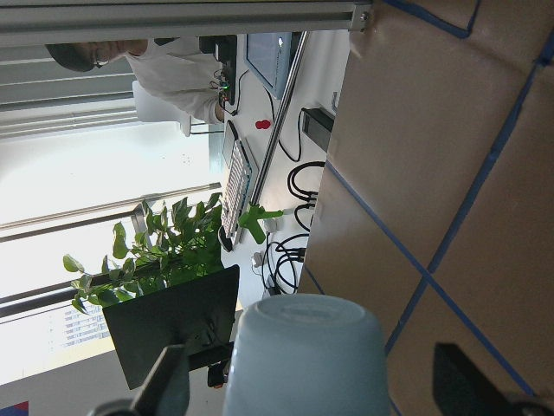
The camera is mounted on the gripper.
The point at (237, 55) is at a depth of 107 centimeters.
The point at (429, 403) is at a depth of 51 centimeters.
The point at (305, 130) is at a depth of 75 centimeters.
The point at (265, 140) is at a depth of 101 centimeters.
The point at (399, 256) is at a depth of 51 centimeters.
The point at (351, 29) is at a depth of 46 centimeters.
